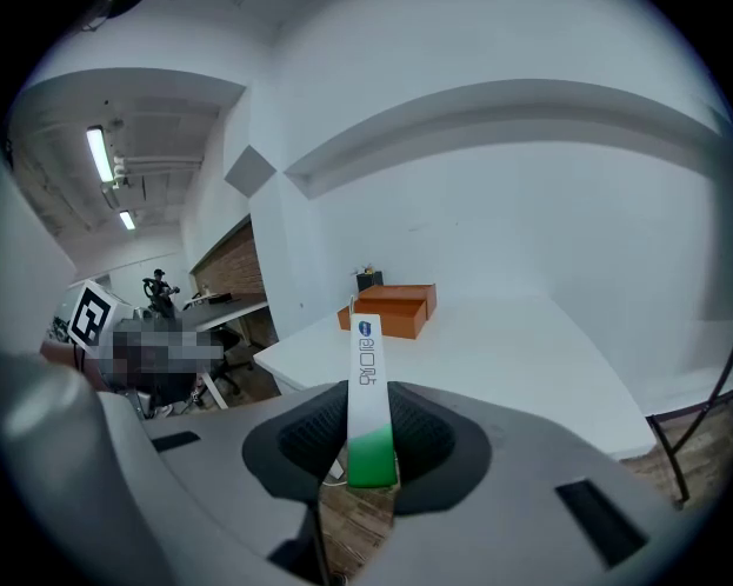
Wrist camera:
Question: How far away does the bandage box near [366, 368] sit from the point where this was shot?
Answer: 10.4 cm

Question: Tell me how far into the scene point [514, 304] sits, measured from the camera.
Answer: 51.7 cm

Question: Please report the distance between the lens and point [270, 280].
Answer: 113.2 cm

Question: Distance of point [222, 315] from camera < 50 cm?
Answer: no

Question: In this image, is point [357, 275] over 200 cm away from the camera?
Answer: no

